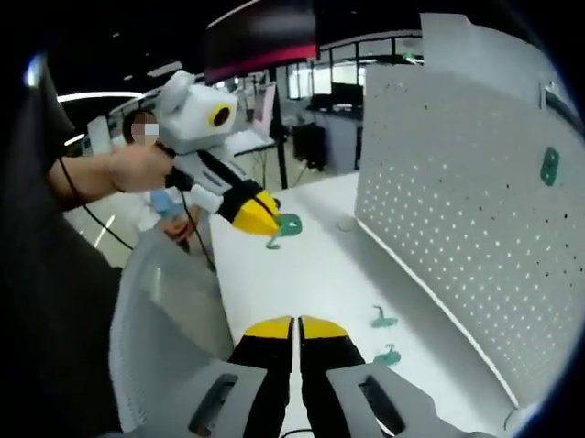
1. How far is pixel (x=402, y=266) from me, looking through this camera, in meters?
Somewhere near 0.356 m.
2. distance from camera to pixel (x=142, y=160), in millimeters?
158 mm or so.
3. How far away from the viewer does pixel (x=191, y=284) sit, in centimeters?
Roughly 31.4 cm.
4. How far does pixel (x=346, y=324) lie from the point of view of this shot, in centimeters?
Close to 27.8 cm.
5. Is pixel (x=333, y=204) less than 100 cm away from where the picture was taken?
yes
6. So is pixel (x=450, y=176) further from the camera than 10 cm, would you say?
yes
